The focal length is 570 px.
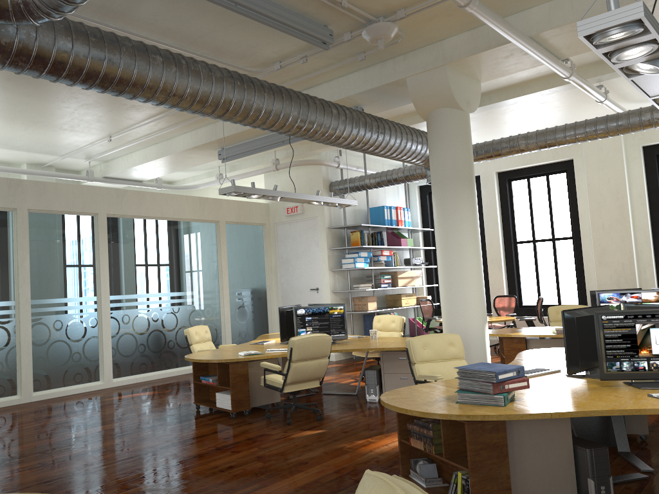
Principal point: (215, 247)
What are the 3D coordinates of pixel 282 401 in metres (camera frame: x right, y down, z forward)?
(0.93, 2.15, 7.94)

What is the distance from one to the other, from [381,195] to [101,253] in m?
7.11

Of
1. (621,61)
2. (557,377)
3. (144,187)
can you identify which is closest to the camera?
(621,61)

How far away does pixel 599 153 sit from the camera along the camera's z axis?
11.4 m

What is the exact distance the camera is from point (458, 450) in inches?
154

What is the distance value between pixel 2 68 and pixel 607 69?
7964 mm

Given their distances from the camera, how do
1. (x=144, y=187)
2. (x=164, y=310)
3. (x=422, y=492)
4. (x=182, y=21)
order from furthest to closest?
(x=144, y=187), (x=164, y=310), (x=182, y=21), (x=422, y=492)

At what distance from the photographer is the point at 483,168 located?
13228mm

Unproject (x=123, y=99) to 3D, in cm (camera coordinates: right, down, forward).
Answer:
(-134, -216, 836)

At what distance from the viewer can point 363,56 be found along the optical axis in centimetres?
708

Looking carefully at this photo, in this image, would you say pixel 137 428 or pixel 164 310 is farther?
pixel 164 310

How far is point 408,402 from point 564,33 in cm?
466

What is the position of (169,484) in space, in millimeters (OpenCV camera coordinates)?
(-383, 1978, 4759)

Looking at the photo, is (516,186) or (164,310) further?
(516,186)

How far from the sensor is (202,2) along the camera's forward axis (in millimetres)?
5652

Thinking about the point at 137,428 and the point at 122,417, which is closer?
the point at 137,428

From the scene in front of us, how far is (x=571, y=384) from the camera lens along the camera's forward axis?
4.32m

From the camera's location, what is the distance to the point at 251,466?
5109mm

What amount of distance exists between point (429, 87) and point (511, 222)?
7378 mm

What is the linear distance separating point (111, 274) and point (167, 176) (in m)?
4.60

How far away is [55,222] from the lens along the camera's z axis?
951 centimetres

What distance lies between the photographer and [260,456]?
5404 millimetres

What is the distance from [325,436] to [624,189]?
900cm
